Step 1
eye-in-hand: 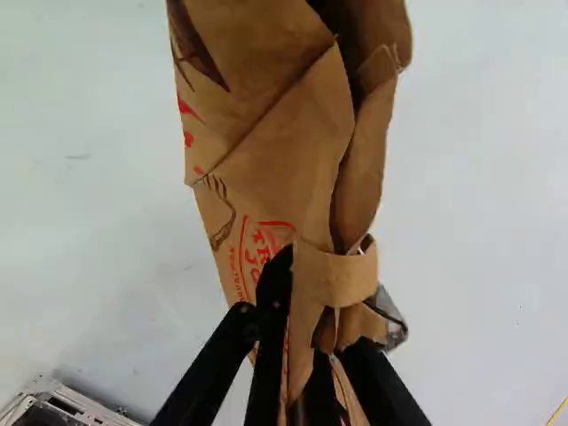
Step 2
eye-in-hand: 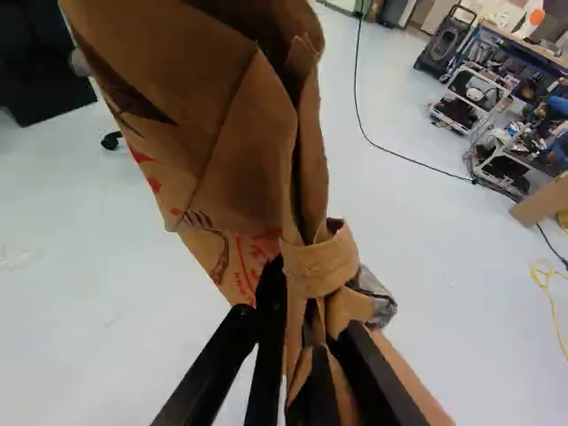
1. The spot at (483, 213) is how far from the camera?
69.9 inches.
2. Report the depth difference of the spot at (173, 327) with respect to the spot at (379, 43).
-146.0 inches.
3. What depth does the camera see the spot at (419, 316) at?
42.8 inches.
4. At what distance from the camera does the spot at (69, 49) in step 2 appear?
43.2 inches.
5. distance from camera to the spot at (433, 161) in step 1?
28.9 inches.
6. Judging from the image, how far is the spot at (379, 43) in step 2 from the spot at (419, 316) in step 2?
223.4 inches.
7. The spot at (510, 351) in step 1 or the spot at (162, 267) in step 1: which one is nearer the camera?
The spot at (162, 267) in step 1.
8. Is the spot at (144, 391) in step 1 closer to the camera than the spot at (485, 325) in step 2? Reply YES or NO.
YES.
